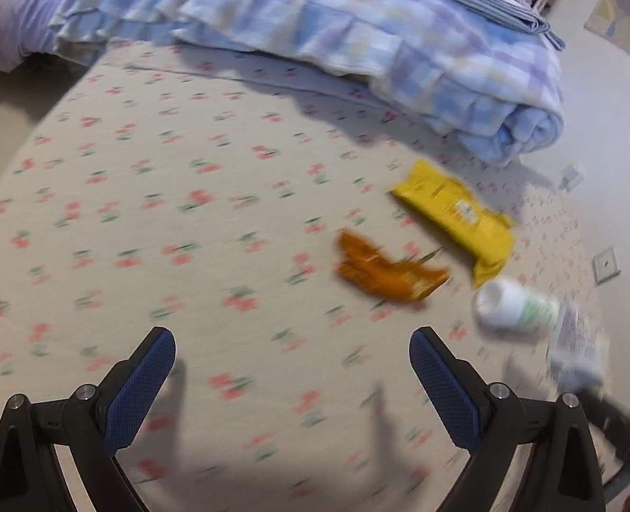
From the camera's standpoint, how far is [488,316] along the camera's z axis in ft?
0.61

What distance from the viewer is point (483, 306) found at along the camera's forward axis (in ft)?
0.63

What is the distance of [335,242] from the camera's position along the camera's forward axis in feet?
0.60

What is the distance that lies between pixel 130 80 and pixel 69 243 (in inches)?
6.77

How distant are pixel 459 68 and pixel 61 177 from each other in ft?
1.08

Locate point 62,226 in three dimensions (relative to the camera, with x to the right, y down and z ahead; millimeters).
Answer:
(-150, -17, 124)

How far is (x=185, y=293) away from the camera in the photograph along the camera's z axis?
13.8cm

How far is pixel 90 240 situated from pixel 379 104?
0.910ft

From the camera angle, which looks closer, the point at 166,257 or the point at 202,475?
the point at 202,475

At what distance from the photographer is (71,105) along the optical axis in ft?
0.52

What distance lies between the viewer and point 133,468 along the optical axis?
0.09 meters

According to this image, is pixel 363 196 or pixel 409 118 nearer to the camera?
pixel 363 196

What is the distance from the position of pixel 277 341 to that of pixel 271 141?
14.5 cm

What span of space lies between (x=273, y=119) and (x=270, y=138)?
0.03 m

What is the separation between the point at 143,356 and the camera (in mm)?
80

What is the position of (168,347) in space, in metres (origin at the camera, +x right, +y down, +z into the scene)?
(-0.057, 0.037, 0.100)

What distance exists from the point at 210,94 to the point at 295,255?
0.16 m

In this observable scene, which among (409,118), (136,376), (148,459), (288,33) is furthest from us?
(409,118)

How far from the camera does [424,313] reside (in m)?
0.18

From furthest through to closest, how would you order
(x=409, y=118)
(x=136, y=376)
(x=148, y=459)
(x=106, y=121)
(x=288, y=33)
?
(x=409, y=118)
(x=288, y=33)
(x=106, y=121)
(x=148, y=459)
(x=136, y=376)

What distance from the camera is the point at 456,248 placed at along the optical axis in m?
0.22

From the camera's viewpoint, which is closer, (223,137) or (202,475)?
(202,475)

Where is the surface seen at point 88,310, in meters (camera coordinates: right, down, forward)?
(-0.116, 0.029, 0.114)
